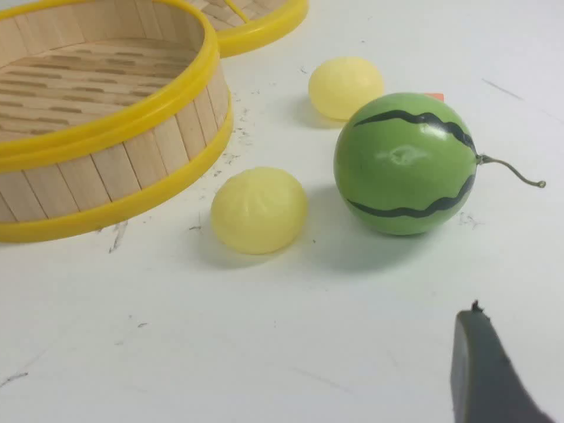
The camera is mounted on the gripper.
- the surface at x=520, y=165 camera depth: 33 cm
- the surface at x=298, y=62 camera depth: 48 cm
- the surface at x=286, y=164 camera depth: 37 cm
